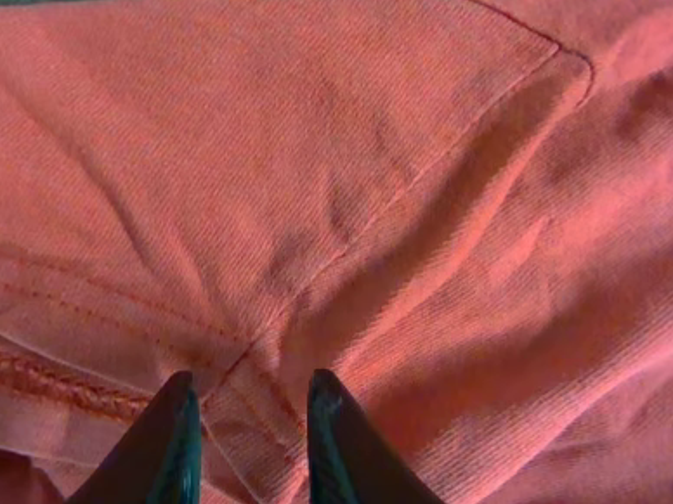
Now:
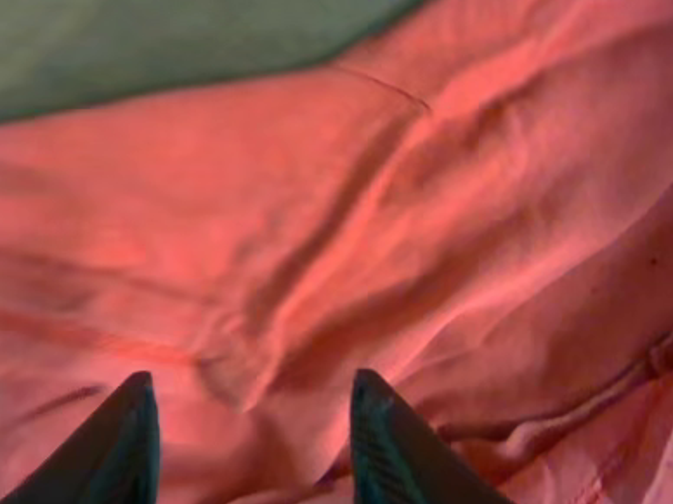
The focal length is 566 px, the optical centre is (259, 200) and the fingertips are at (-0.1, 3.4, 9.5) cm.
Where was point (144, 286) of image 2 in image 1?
[119, 294]
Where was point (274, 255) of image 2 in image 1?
[338, 263]
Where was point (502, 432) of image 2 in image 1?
out of view
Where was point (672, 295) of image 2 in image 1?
out of view
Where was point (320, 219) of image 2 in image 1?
[414, 213]
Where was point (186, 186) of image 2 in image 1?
[212, 145]
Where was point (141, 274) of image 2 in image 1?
[115, 273]
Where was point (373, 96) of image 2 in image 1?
[508, 39]
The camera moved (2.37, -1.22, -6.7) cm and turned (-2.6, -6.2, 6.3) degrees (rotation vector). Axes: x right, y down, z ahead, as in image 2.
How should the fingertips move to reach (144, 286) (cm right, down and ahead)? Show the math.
Match in image 1: (119, 294)
Lens distortion: small
Without the rotation = (119, 294) rotated by (2.6, 6.2, -6.3) degrees = (193, 277)
Shift in x = 193 - 144 = 49 px
Pixels from centre = 193 - 259 = -66 px
Depth = (focal length · move right - pixels from centre · move ahead) / shift = (566 · 2.37 - (-66) · (-6.7)) / 49 = (1341.42 - 442.2) / 49 = 899.22 / 49 = 18.4 cm
Right of the camera = (x - centre x) · depth / focal length = (144 - 259) · 18.4 / 566 = -3.7 cm
Down from the camera = (y - centre y) · depth / focal length = (286 - 200) · 18.4 / 566 = 2.8 cm
Offset = (right, down, depth) - fingertips = (-3.7, 2.8, 18.4) - (-0.1, 3.4, 9.5) = (-3.6, -0.6, 8.9) cm
Would closing now pinch that exact spot? no
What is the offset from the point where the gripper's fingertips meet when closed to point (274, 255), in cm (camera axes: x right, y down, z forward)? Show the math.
Match in image 1: (338, 263)
Lens distortion: small
Without the rotation = (338, 263) rotated by (2.6, 6.2, -6.3) degrees = (406, 226)
Shift in x = 406 - 274 = 132 px
Pixels from centre = 406 - 259 = 147 px
Depth = (focal length · move right - pixels from centre · move ahead) / shift = (566 · 2.37 - 147 · (-6.7)) / 132 = (1341.42 - (-984.9)) / 132 = 2326.32 / 132 = 17.6 cm
Right of the camera = (x - centre x) · depth / focal length = (274 - 259) · 17.6 / 566 = 0.5 cm
Down from the camera = (y - centre y) · depth / focal length = (255 - 200) · 17.6 / 566 = 1.7 cm
Offset = (right, down, depth) - fingertips = (0.5, 1.7, 17.6) - (-0.1, 3.4, 9.5) = (0.6, -1.7, 8.1) cm
Would closing now pinch that exact spot? no
